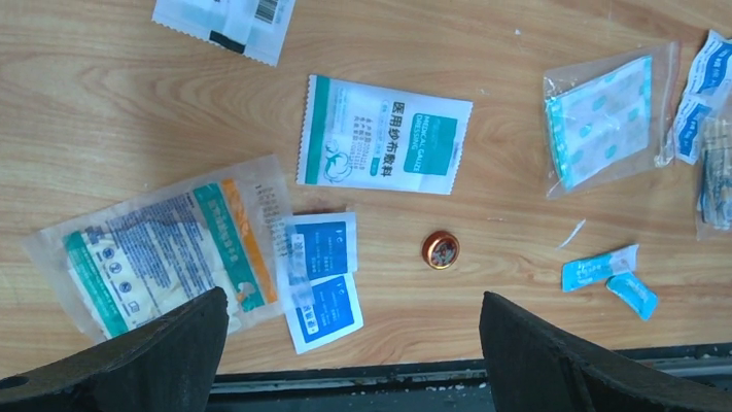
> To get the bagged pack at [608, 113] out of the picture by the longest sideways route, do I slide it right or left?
Left
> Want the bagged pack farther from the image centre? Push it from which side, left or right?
Left
